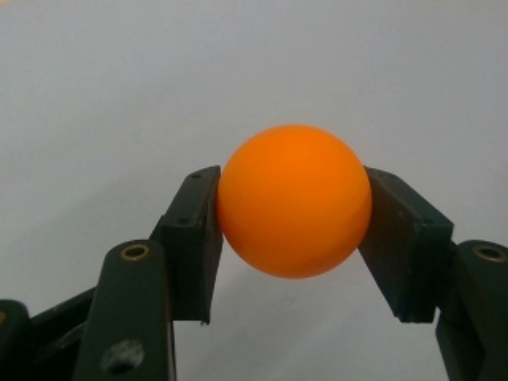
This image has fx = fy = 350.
required jaw opening for the orange ball at x=294, y=186 (metres): 0.040
